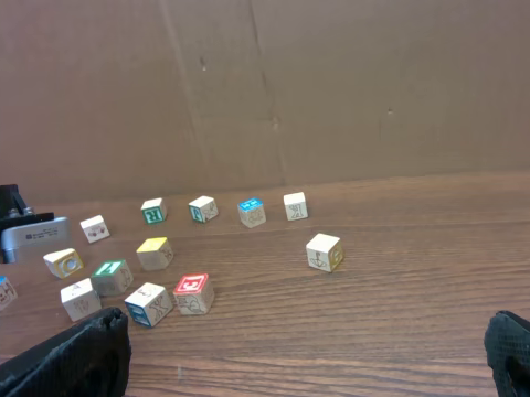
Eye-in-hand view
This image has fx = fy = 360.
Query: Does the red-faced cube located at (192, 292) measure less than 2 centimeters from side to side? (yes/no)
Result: No.
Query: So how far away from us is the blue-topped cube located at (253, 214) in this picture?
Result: Maybe 52.6 centimeters.
